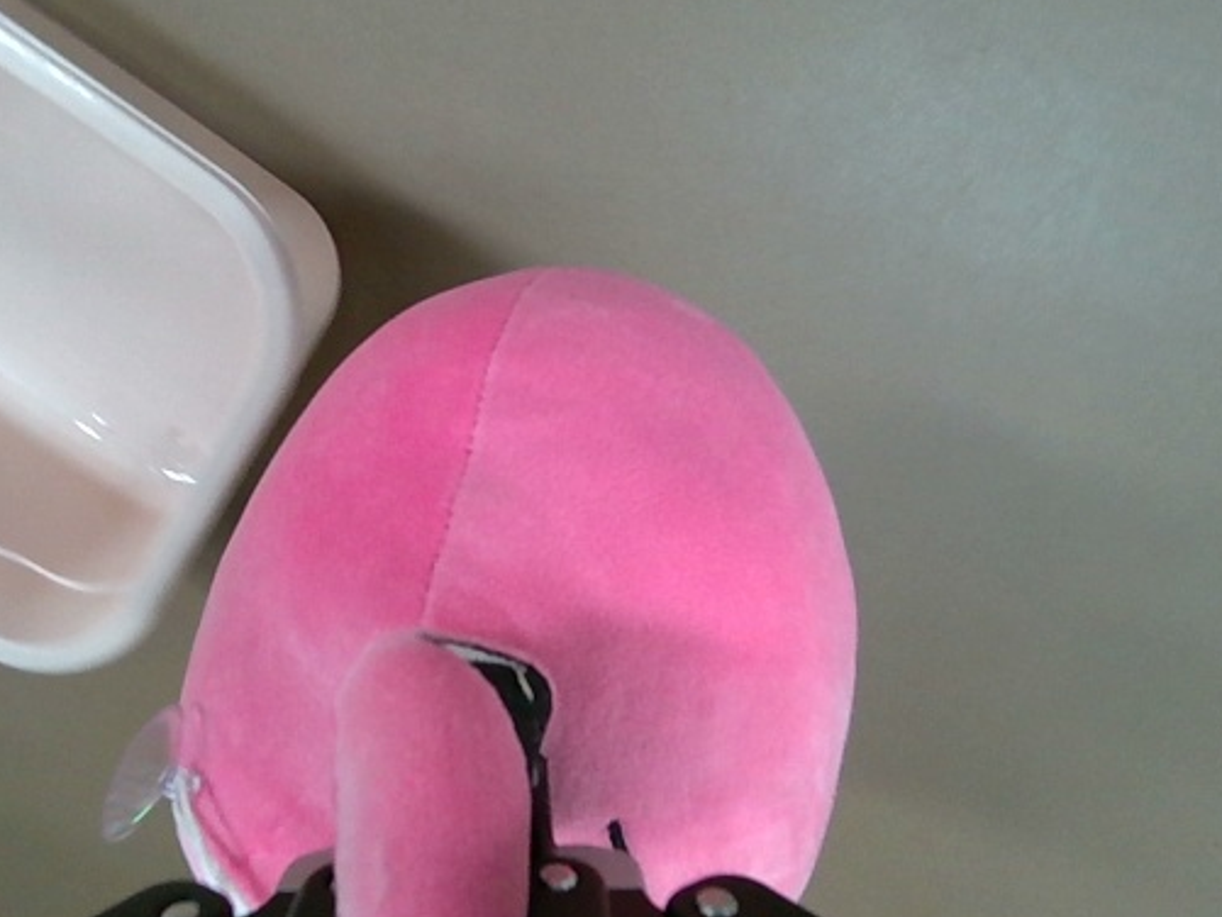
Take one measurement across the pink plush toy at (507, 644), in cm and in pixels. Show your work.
Actual size ≈ 14.5 cm
Opposite edges: (183, 789), (831, 500)
Size in pixels = √((831 − 183)² + (789 − 500)²) = 710 px
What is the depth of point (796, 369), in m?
0.460
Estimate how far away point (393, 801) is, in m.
0.111
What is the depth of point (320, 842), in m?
0.153
